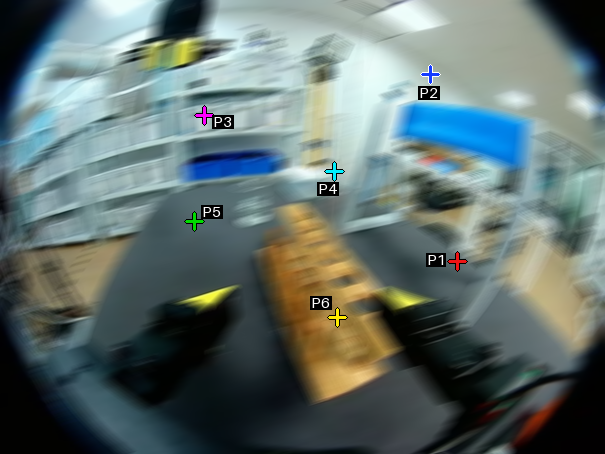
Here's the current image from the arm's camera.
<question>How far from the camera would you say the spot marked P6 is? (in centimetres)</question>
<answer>20.1 centimetres</answer>
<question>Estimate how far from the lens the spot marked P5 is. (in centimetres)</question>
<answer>41.7 centimetres</answer>
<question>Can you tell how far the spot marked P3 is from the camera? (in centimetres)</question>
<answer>134.1 centimetres</answer>
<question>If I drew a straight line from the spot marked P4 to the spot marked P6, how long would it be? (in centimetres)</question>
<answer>15.4 centimetres</answer>
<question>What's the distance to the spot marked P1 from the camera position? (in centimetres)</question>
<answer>30.5 centimetres</answer>
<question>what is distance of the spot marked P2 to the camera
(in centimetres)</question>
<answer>241.6 centimetres</answer>
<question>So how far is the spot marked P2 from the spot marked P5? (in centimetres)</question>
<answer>427.6 centimetres</answer>
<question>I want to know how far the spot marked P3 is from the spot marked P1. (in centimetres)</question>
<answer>182.2 centimetres</answer>
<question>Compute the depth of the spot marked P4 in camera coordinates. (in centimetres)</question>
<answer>14.9 centimetres</answer>
